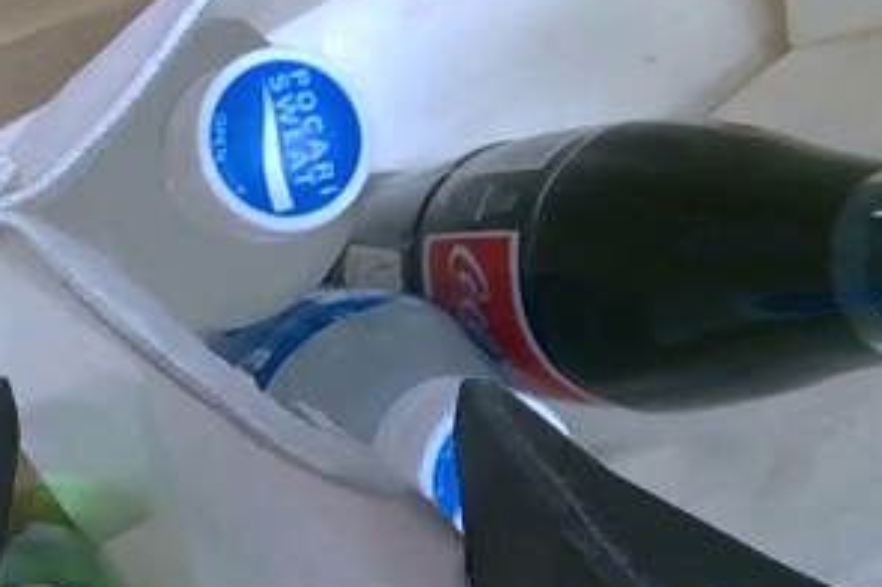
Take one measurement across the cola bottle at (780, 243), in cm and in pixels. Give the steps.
Physical size ≈ 4.3 cm
Opposite edges: (780, 138), (780, 388)
Apparent size = 388 - 138 = 250 px
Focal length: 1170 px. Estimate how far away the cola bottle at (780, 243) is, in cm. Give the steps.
Distance = focal length * physical size / apparent size = 1170 * 4.3 / 250 = 20.1 cm
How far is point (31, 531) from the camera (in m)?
0.332
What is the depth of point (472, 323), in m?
0.257
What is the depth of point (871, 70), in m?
0.394
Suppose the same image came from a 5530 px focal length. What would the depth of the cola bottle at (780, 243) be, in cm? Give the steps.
Distance = focal length * physical size / apparent size = 5530 * 4.3 / 250 = 95.1 cm
